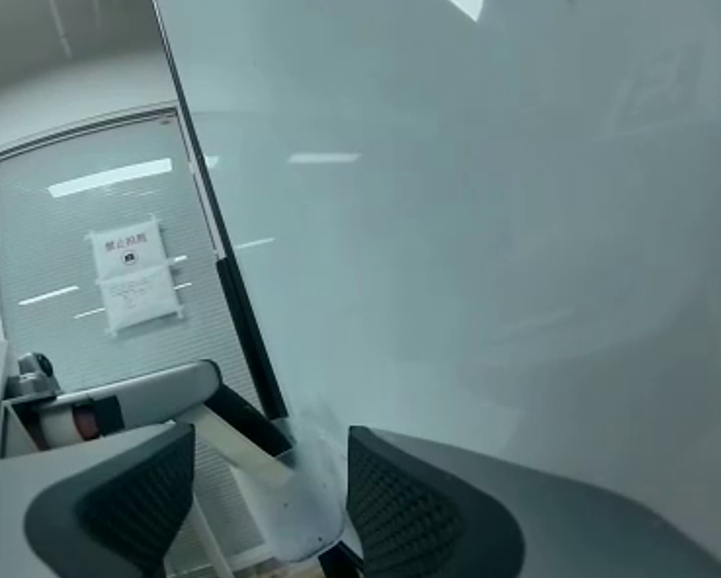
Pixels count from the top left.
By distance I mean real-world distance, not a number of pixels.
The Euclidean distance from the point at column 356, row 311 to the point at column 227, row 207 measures 179 mm.
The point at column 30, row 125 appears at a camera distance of 779 mm.
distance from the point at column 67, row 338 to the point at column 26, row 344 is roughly 204 mm
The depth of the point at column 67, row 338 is 808 mm.
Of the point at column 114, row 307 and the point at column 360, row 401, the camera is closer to the point at column 360, row 401.
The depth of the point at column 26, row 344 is 703 mm.
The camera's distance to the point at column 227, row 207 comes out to 249 mm.
